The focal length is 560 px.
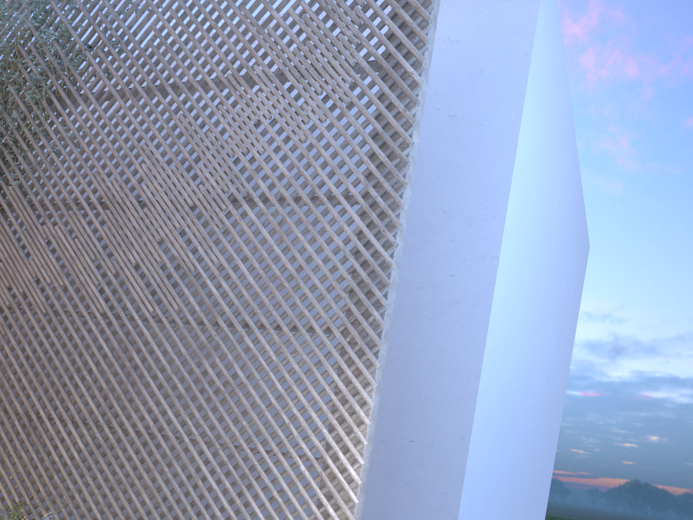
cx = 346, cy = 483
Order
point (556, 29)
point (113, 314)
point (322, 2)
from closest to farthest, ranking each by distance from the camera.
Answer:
point (322, 2) < point (113, 314) < point (556, 29)

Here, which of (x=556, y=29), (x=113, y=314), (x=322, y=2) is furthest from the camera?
(x=556, y=29)

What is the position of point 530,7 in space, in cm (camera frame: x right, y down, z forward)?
(126, -327, 382)

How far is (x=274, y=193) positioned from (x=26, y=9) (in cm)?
204

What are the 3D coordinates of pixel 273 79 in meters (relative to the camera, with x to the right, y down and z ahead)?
(-0.44, -2.46, 3.39)

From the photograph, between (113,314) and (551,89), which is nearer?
(113,314)

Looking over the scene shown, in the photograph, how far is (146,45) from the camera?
3803 millimetres

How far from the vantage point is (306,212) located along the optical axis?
3.36 meters

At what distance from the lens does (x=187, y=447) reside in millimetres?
3564

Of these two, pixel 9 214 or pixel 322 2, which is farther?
pixel 9 214

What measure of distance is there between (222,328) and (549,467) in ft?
19.0

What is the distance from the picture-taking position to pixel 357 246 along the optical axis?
10.4ft

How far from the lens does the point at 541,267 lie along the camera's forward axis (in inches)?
206

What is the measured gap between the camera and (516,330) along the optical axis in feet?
15.3

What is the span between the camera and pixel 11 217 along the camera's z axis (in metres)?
4.13

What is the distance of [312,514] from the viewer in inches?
130

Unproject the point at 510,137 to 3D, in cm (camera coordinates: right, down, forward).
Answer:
(113, -239, 385)

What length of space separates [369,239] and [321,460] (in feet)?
4.23

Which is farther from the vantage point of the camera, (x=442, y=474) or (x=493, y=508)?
(x=493, y=508)

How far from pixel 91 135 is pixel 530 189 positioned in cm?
325

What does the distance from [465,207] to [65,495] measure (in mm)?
3485

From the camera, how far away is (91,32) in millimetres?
3975

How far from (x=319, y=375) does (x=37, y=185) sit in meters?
2.71
